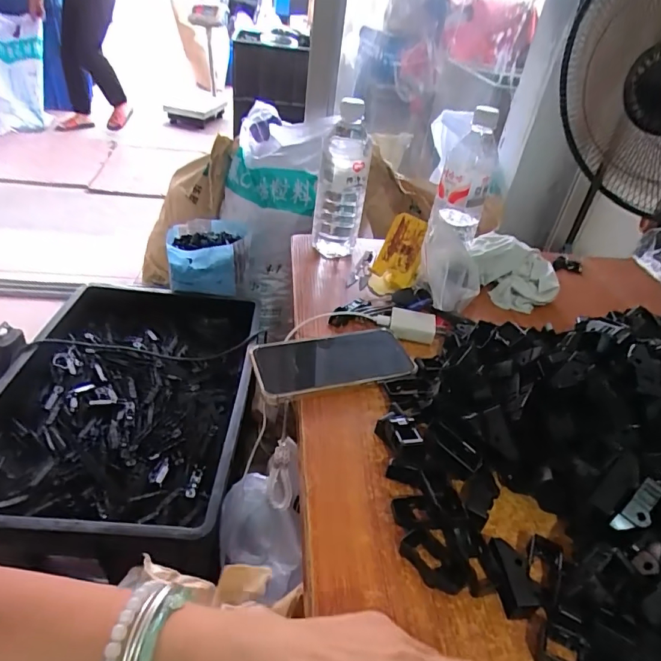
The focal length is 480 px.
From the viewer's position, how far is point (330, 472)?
39.8cm

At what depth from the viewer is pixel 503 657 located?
11.93 inches

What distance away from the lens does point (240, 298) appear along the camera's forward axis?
110.0cm

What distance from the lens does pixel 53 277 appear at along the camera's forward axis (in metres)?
1.610

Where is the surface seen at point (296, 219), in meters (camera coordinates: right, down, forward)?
(-0.086, -0.280, 1.198)

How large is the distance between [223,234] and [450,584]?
0.956m

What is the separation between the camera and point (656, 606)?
0.298 meters

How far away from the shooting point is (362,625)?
0.249 metres

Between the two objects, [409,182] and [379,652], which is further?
[409,182]

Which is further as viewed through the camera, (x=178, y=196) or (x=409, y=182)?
(x=178, y=196)

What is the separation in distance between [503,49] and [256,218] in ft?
2.506

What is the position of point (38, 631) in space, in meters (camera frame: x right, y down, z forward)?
(-0.151, 0.156, 0.245)

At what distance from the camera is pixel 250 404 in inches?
45.74

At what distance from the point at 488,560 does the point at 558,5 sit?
1.426 m

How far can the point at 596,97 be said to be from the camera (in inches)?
47.88

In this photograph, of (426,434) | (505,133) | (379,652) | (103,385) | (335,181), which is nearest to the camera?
(379,652)

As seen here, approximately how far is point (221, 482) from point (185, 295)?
0.528 m

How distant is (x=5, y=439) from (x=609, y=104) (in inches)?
61.49

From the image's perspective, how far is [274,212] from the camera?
119.8 cm

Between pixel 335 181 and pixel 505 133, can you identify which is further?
pixel 505 133

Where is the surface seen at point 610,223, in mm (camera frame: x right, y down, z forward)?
(813, -312, 1380)

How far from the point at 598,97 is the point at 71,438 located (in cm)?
142.4

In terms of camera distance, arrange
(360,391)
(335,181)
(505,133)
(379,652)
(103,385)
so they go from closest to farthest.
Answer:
(379,652) → (360,391) → (335,181) → (103,385) → (505,133)
